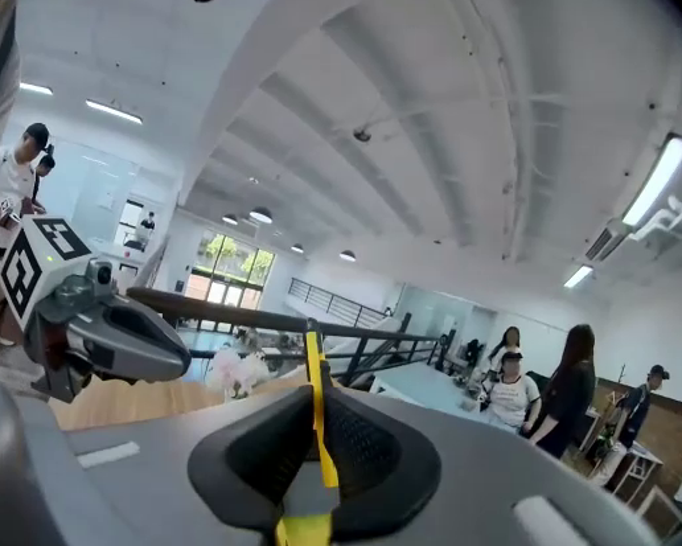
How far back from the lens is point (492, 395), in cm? 151.5 centimeters
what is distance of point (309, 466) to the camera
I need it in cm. 37.3 centimeters
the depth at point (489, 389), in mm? 1590 millimeters
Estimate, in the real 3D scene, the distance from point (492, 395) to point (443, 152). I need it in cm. 326.9 centimeters
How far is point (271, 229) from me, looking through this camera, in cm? 682.6 centimeters
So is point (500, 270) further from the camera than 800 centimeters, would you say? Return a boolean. False
